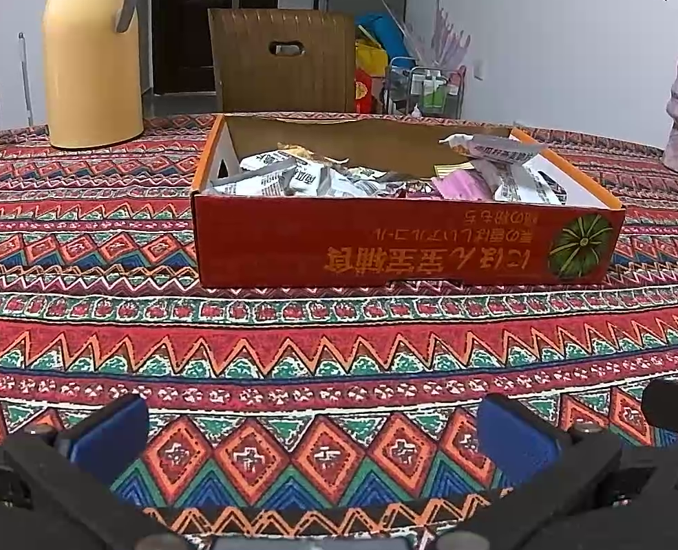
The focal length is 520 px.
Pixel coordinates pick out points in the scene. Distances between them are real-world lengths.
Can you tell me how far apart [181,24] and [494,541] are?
512.6 centimetres

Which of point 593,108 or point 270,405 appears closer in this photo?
point 270,405

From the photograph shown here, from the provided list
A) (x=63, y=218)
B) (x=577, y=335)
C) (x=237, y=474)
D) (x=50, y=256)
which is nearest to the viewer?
(x=237, y=474)

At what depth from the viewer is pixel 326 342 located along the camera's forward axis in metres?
0.31

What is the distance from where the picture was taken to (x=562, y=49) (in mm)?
1383

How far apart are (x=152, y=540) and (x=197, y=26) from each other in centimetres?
509.8

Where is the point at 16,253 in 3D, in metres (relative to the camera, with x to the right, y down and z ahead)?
(-0.269, -0.018, 0.371)

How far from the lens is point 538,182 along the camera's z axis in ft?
1.27

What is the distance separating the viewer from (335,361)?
0.964 feet

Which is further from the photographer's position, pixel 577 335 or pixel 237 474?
pixel 577 335

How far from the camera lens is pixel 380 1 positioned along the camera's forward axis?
288.8 cm

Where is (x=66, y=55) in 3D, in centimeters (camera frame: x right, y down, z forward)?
(-35.2, -28.7, 55.7)

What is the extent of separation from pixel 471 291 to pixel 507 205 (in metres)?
0.07

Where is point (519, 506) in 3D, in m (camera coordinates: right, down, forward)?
(0.028, 0.036, 0.070)

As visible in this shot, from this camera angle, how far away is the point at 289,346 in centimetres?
30.3

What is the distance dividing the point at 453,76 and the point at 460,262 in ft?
6.73

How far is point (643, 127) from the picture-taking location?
1063 millimetres

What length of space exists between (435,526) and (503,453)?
0.325ft

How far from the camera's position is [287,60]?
4.090ft

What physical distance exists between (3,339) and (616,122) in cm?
137.6

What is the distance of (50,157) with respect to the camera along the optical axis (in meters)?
0.59

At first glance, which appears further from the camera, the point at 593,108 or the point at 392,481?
the point at 593,108

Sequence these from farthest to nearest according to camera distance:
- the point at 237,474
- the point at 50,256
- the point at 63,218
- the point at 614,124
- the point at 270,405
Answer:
1. the point at 614,124
2. the point at 63,218
3. the point at 50,256
4. the point at 270,405
5. the point at 237,474
